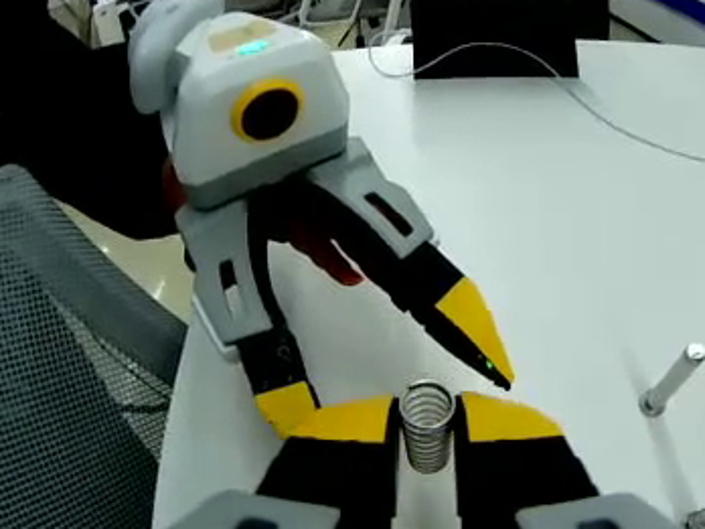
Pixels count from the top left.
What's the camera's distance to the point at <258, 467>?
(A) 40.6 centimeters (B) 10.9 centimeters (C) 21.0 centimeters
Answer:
(C)
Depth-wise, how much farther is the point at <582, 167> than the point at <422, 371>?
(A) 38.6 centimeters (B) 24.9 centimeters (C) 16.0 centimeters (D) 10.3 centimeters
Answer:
(D)
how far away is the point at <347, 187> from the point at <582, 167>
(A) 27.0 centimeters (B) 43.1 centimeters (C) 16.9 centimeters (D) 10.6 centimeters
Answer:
(A)
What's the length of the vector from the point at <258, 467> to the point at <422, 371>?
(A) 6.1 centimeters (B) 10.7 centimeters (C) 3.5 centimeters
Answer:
(B)
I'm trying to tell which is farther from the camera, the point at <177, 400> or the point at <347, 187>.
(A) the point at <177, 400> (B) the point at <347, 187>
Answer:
(A)
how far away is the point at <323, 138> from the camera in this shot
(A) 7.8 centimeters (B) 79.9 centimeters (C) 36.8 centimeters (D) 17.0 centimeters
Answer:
(D)
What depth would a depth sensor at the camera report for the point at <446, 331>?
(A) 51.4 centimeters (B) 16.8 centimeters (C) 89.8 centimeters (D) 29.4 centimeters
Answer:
(B)
